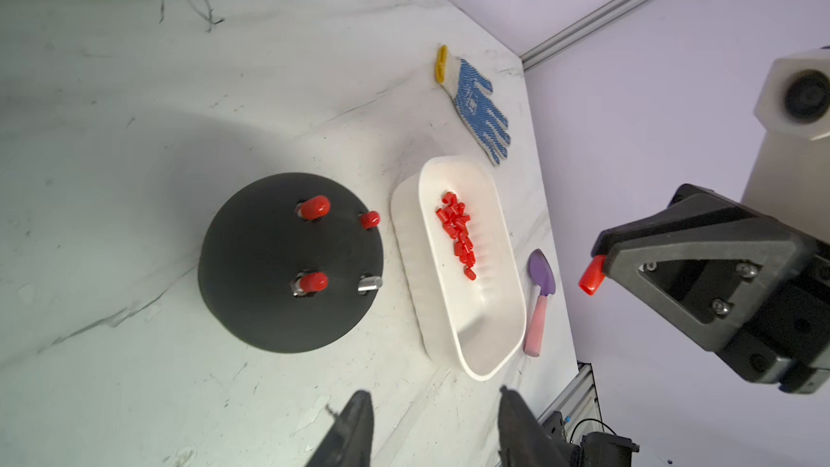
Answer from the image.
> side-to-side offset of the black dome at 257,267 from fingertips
102 mm left
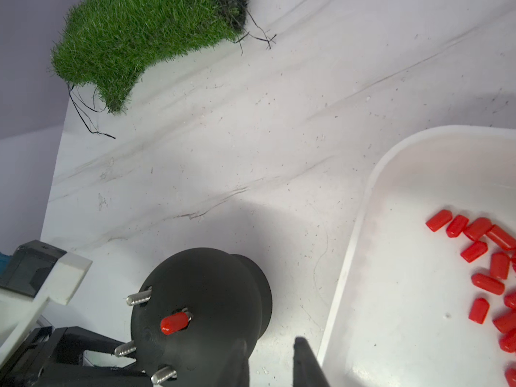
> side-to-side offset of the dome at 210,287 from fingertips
49 mm left
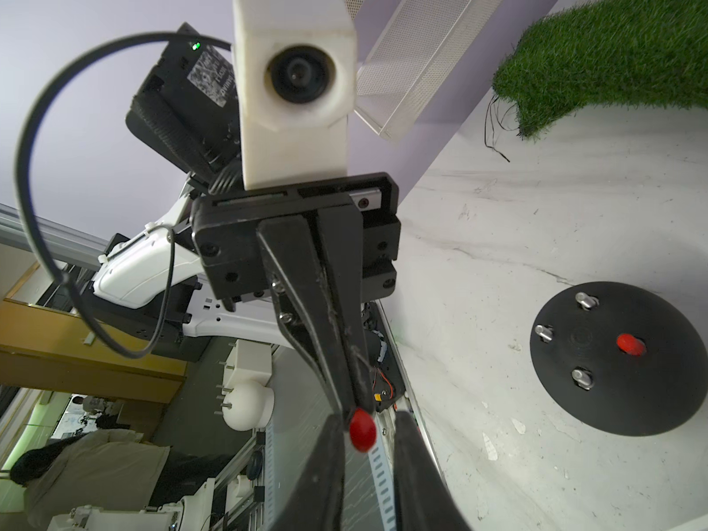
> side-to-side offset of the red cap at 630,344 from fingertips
185 mm right
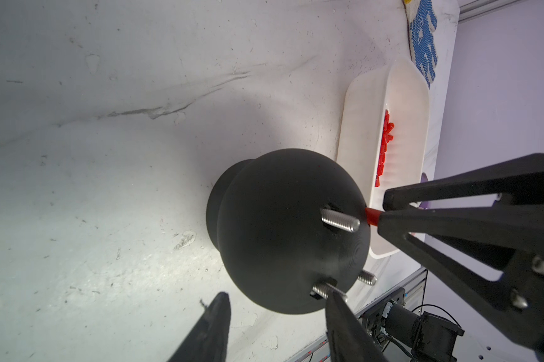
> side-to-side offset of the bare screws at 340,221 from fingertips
32 mm right
